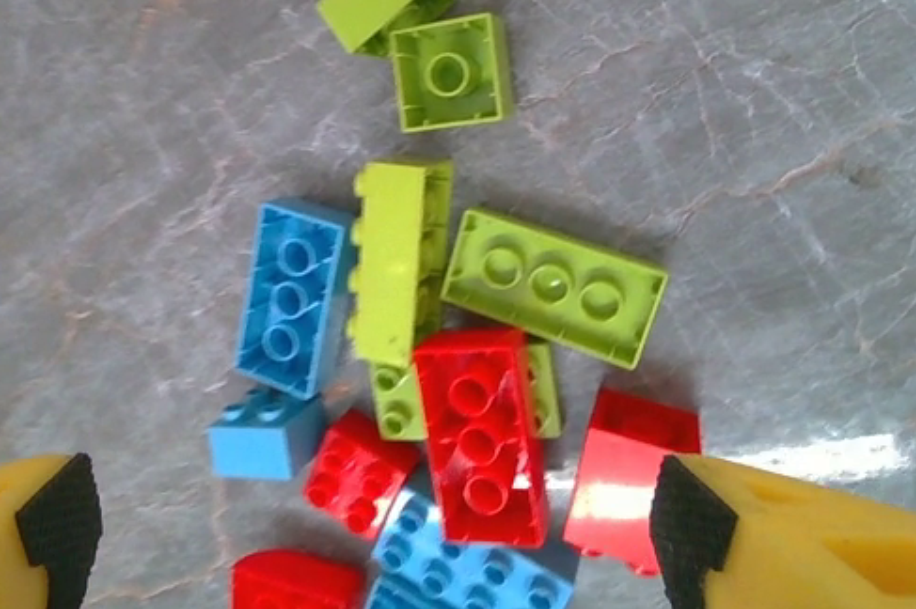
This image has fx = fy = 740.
Operator: What depth would a depth sensor at the camera report for the loose legos (metres)?
Robot: 0.226
Operator: Check whether the width of one of the loose legos is under 0.02 metres.
Robot: No
Operator: Looking at this picture, how long is one of the loose legos (metres)?
Robot: 0.067
